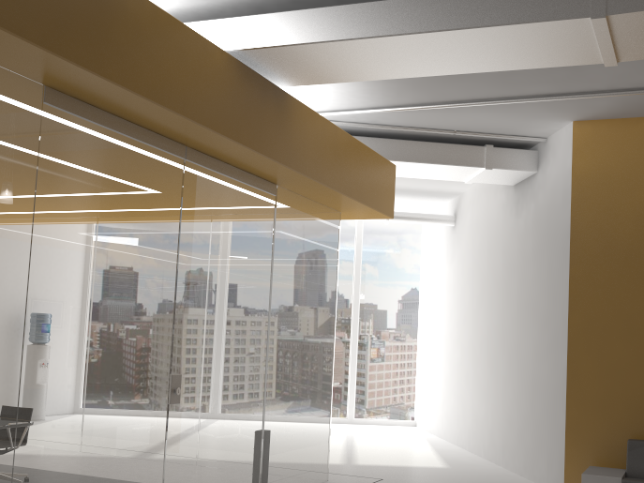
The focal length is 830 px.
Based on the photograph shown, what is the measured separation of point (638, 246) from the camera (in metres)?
9.64

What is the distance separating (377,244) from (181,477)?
11276mm

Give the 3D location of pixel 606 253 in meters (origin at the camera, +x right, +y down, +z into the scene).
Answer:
(3.36, 0.15, 9.78)

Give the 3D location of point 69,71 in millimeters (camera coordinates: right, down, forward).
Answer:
(-1604, -1078, 5374)

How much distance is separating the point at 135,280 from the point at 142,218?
505mm

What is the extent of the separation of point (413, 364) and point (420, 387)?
1.85ft

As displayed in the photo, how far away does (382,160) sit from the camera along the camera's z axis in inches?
405

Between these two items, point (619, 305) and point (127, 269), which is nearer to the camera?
point (127, 269)

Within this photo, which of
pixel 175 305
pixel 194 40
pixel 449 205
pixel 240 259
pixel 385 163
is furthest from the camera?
pixel 449 205

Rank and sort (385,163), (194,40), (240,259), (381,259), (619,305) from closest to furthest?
(194,40)
(240,259)
(619,305)
(385,163)
(381,259)

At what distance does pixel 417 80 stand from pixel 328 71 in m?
1.83

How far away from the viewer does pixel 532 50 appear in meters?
6.57

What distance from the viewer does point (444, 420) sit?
50.0 ft

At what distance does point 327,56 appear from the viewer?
7.03m

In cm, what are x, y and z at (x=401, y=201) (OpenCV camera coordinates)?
(156, -78, 1623)

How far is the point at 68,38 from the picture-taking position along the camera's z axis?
5180 mm

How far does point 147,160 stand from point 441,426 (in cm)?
1032

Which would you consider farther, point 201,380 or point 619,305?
point 619,305

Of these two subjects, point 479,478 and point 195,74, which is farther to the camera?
point 479,478

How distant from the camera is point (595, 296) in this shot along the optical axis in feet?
32.0

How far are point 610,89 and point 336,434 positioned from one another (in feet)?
28.4

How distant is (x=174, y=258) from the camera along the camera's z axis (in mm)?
7074

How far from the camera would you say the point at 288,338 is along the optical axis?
29.5 ft
